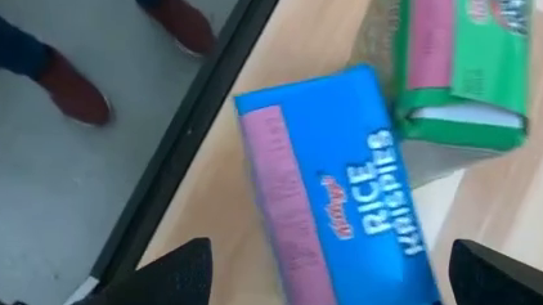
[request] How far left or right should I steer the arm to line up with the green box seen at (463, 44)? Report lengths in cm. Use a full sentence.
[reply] The lateral move that lines the hand up with the green box seen at (463, 44) is 3.6 cm right.
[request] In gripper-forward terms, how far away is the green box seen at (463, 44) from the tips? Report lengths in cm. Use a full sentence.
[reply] The fingertips would draw level with the green box seen at (463, 44) after a forward move of 2.3 cm.
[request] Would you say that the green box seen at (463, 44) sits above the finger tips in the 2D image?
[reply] Yes.
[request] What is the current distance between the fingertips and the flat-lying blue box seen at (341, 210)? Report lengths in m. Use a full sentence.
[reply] The gap between the jaw tips and the flat-lying blue box seen at (341, 210) is about 0.012 m.
